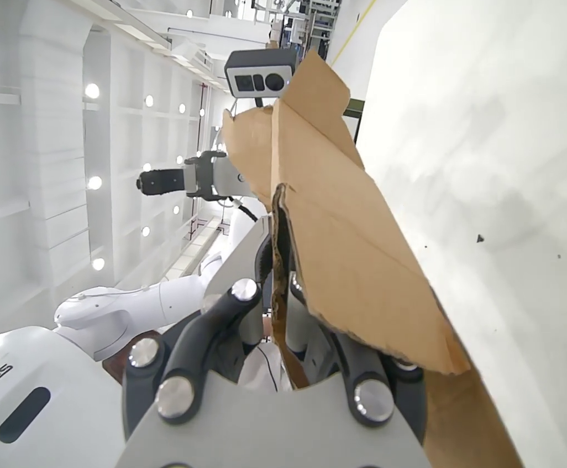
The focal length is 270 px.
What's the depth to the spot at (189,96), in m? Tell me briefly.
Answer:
Its depth is about 5.568m.
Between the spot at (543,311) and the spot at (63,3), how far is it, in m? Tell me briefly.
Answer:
Just about 5.047m.
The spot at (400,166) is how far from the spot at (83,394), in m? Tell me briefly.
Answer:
0.547m
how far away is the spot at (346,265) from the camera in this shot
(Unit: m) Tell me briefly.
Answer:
Estimated at 0.087m.
